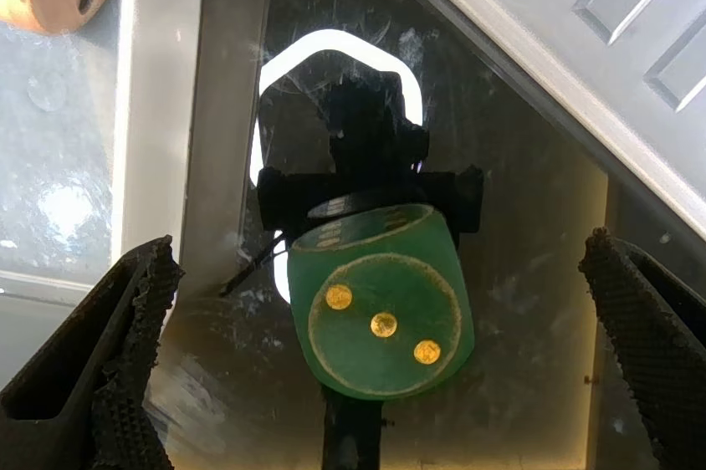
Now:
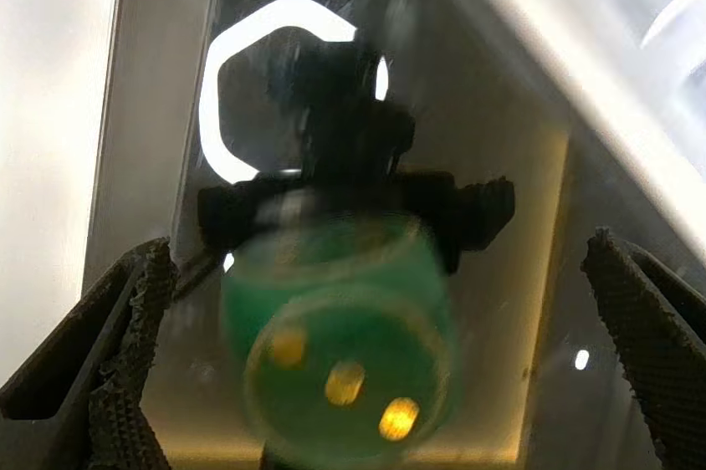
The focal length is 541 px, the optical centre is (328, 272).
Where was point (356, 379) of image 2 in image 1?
[393, 317]
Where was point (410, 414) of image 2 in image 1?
[435, 349]
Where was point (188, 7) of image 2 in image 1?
[245, 51]
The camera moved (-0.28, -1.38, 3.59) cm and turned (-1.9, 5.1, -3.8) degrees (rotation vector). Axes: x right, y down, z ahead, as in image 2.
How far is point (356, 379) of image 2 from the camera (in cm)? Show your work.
Match in image 1: (393, 317)
Lens distortion: small
Corrected for the turn = (393, 317) rotated by (1.9, -5.1, 3.8) degrees = (342, 301)
Parallax in y = 301 − 379 = -78 px
Pixels from centre = 301 − 272 = 29 px
Depth = (focal length × move down − pixels from centre × move ahead) ÷ parallax = (541 × (-1.38) − 29 × 3.59) ÷ (-78) = (-746.58 − 104.11) ÷ (-78) = -850.69 ÷ (-78) = 10.9 cm
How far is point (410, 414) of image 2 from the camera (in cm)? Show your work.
Match in image 1: (435, 349)
Lens distortion: small
Corrected for the turn = (435, 349) rotated by (1.9, -5.1, 3.8) degrees = (381, 335)
Parallax in y = 335 − 414 = -79 px
Pixels from centre = 335 − 272 = 63 px
Depth = (focal length × move down − pixels from centre × move ahead) ÷ parallax = (541 × (-1.38) − 63 × 3.59) ÷ (-79) = (-746.58 − 226.17) ÷ (-79) = -972.75 ÷ (-79) = 12.3 cm
